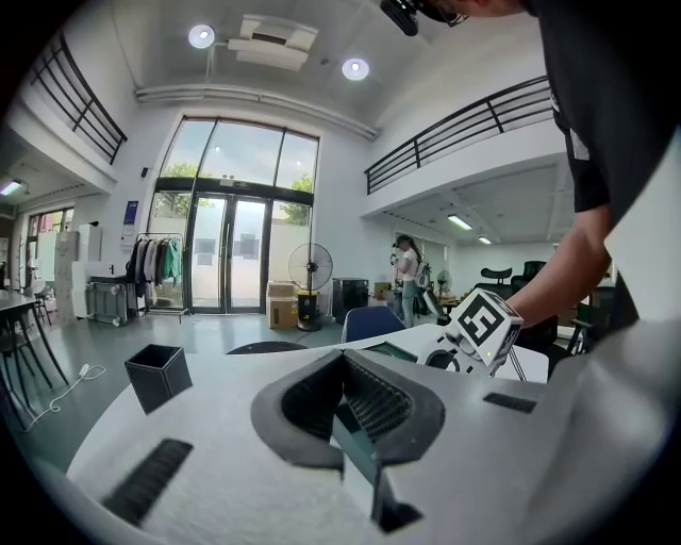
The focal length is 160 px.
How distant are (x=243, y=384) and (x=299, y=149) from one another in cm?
473.7

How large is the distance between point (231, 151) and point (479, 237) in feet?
26.07

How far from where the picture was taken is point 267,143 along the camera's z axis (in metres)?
3.12

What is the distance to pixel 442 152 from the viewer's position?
2.21 meters

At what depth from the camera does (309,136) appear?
356.4 centimetres

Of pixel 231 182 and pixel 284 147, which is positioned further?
pixel 284 147

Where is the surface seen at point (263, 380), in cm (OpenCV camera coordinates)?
(-19.8, 28.0, 33.8)

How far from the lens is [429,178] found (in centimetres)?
233.0

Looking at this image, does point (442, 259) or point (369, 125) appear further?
point (442, 259)

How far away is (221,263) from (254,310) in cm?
122.1

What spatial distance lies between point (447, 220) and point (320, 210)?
145.38 inches

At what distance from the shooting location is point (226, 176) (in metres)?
2.74

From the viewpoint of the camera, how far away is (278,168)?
3282 mm

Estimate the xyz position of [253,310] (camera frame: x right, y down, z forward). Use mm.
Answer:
(-1922, 876, 3222)

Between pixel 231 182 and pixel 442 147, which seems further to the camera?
pixel 231 182

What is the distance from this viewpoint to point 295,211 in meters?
3.56

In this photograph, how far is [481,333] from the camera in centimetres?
16.7
